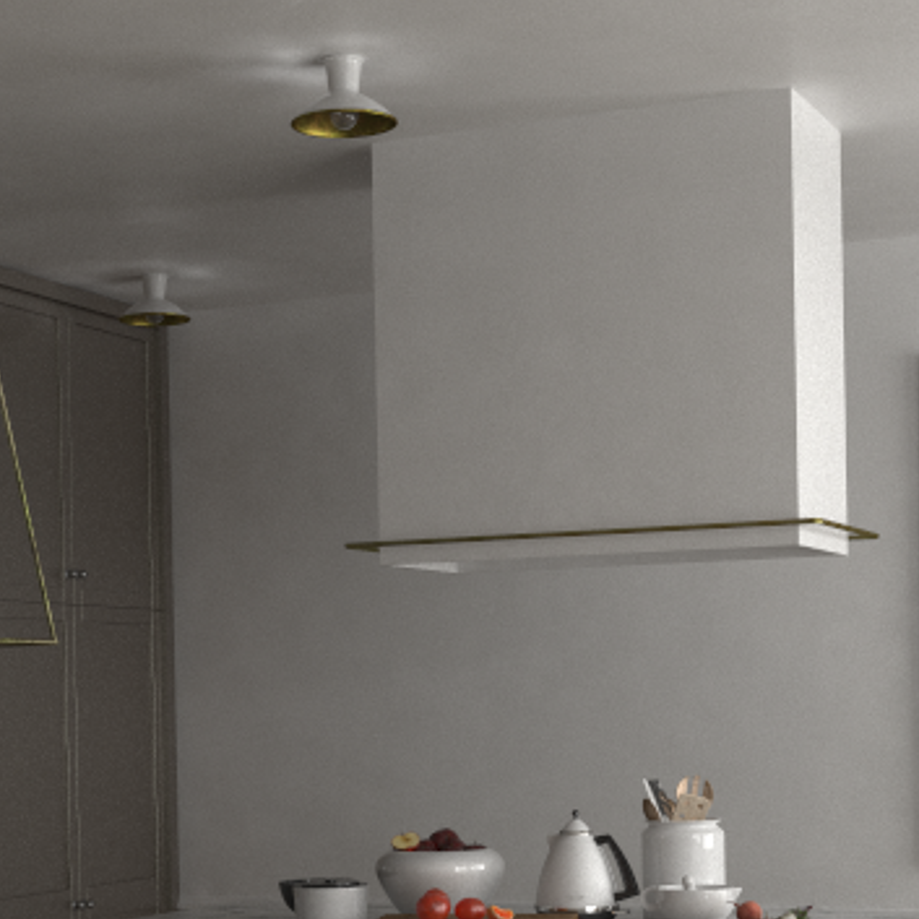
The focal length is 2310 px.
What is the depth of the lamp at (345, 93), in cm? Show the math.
Edge pixels: (291, 120), (397, 120)
Actual size ≈ 19.5 cm
Size in pixels = 397 − 291 = 106 px
Distance from the camera = focal length × actual size ÷ size in pixels = 2310 × 19.5 ÷ 106 = 425.0 cm
